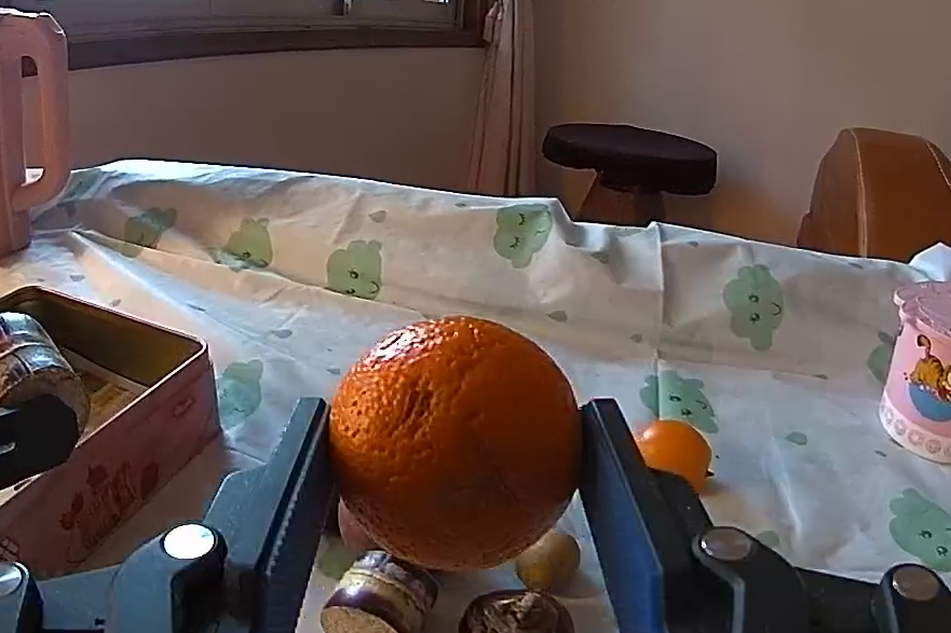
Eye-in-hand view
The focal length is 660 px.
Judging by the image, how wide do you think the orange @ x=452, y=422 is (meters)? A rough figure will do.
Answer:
0.04 m
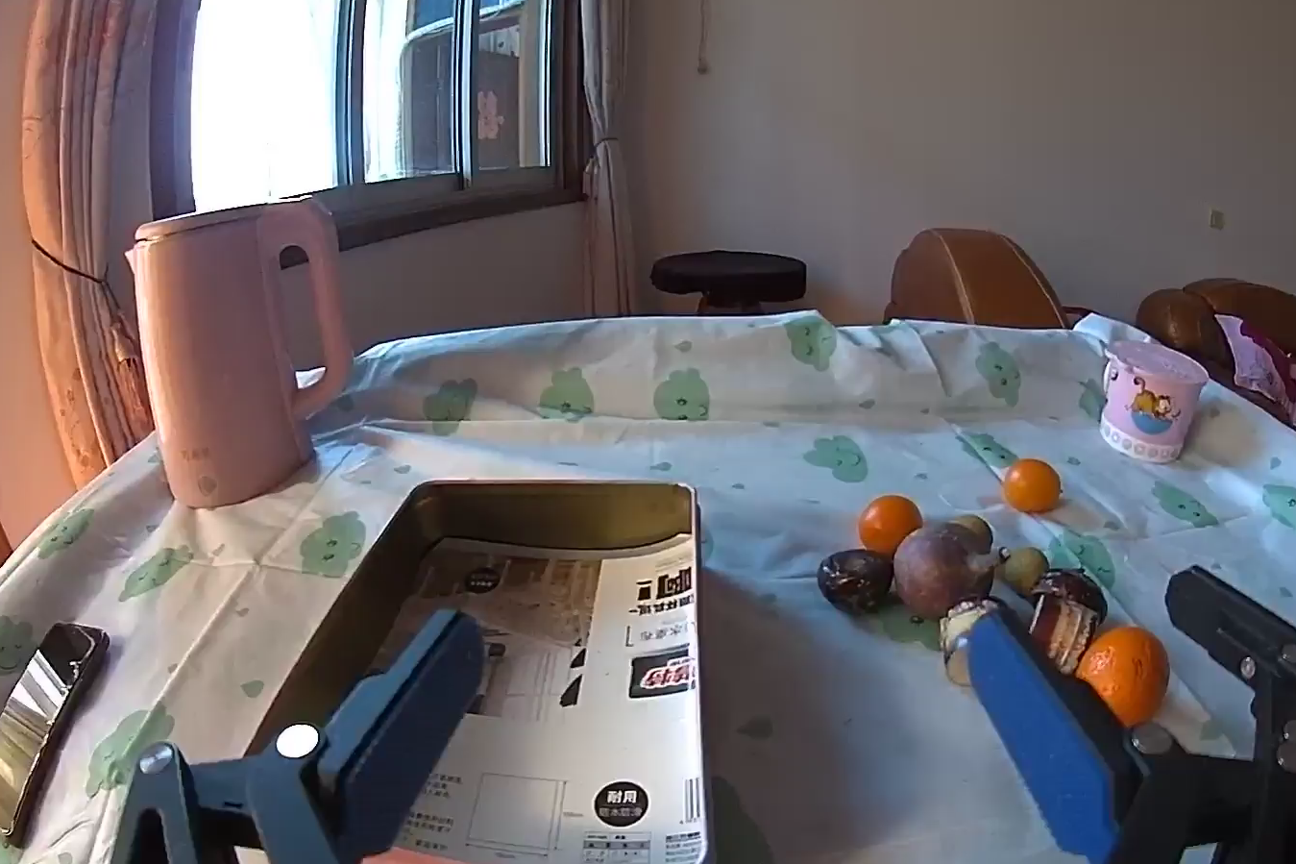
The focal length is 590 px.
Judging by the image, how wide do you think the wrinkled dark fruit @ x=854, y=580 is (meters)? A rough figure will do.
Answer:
0.04 m
